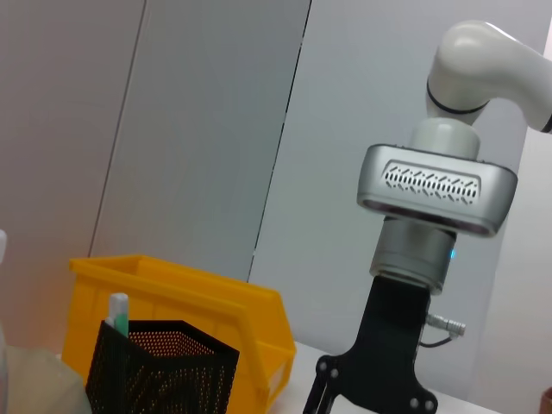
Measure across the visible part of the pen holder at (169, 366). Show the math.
True span ≈ 9.8 cm
Opposite edges: (90, 367), (235, 367)
Span in pixels = 235 - 90 = 145 px
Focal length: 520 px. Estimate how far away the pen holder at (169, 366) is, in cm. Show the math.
Distance from the camera = focal length · true span / span in pixels = 520 · 9.8 / 145 = 35.1 cm
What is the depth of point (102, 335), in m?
0.36
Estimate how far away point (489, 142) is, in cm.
81.7
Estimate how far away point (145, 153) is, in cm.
64.6
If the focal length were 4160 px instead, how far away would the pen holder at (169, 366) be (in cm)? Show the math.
Distance from the camera = focal length · true span / span in pixels = 4160 · 9.8 / 145 = 281.2 cm
